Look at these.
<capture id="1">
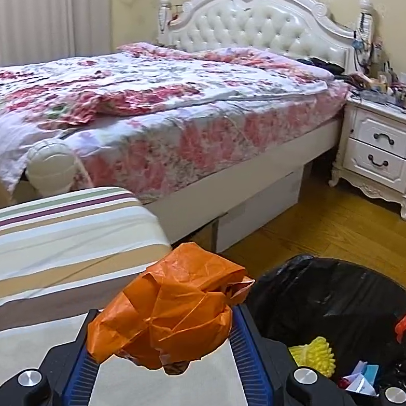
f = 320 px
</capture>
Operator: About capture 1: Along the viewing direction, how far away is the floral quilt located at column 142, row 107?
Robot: about 709 millimeters
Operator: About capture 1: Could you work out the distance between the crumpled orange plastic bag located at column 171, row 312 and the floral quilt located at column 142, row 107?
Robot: about 701 millimeters
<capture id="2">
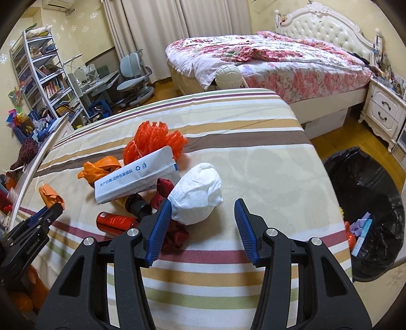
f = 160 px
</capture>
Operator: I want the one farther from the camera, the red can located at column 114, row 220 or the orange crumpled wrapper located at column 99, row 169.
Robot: the orange crumpled wrapper
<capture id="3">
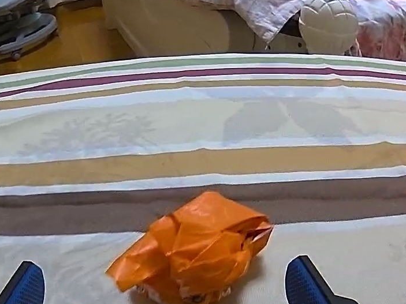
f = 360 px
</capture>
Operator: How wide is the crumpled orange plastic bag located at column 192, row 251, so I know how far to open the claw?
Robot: about 36 millimeters
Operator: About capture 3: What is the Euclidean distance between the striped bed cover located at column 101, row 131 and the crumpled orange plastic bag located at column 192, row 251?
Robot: about 142 millimeters
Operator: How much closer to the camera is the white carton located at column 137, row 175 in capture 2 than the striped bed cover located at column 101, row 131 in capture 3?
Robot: 94 millimeters
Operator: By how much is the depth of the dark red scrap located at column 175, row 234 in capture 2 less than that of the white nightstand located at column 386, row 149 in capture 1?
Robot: 1229 millimeters
